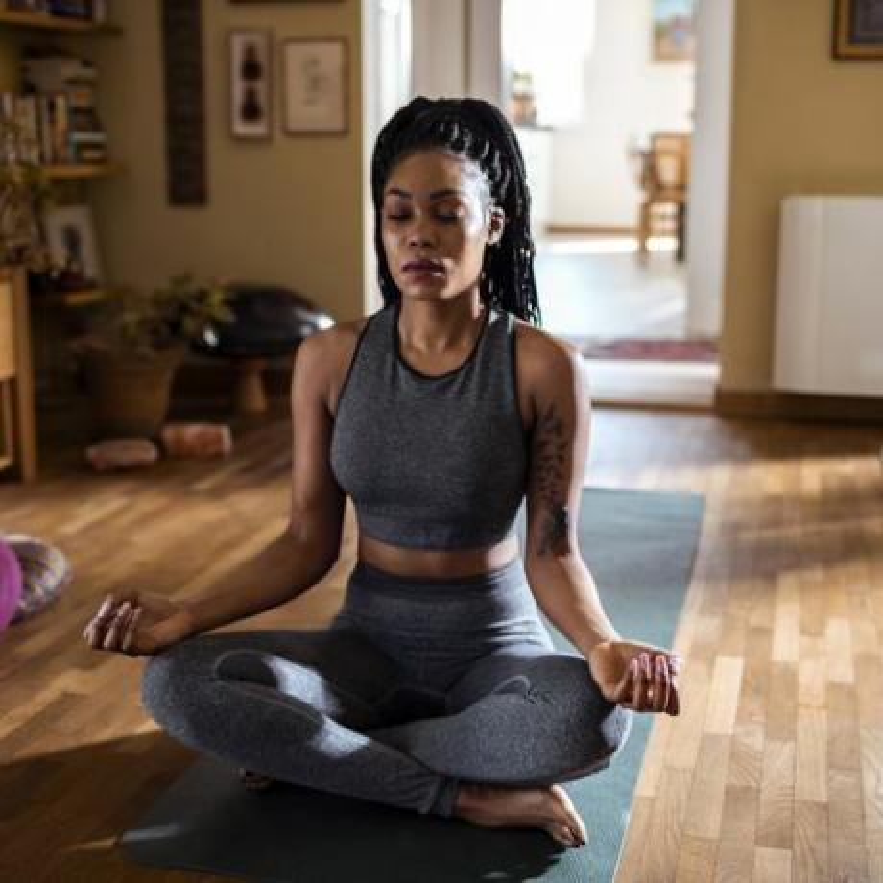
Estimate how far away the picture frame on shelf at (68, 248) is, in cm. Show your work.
Opposite edges: (72, 204), (86, 282)
True size ≈ 27.8 cm
Size in the image = sqrt((86 - 72)^2 + (282 - 204)^2) = 79 px
Focal length ≈ 1440 px
Distance = focal length * true size / size in the image = 1440 * 27.8 / 79 = 506.7 cm
